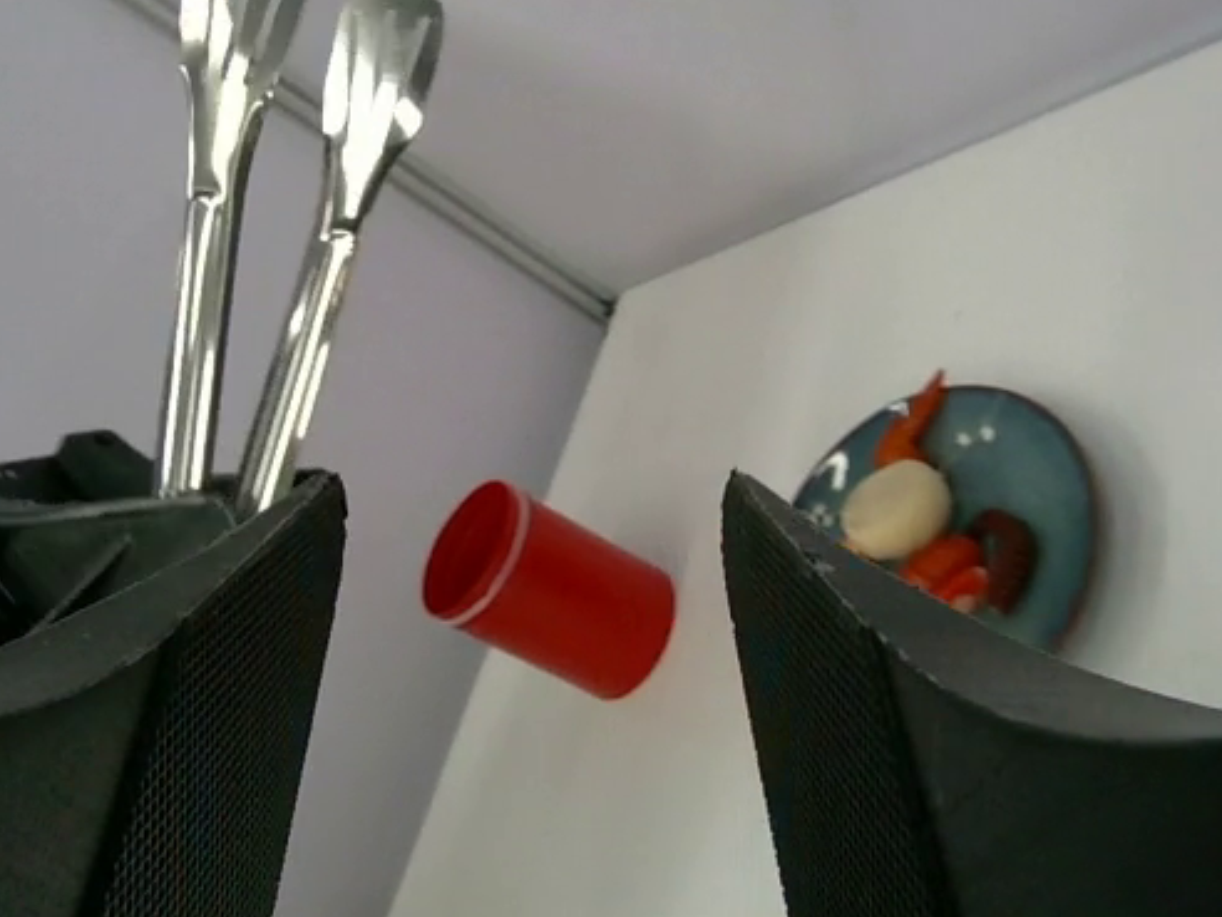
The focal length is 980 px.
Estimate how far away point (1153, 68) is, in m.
0.611
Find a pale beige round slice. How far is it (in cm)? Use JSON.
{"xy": [895, 510], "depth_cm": 50.8}
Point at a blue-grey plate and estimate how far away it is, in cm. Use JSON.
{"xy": [1007, 456], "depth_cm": 51.6}
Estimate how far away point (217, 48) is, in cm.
26.9
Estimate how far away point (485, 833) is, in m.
0.740
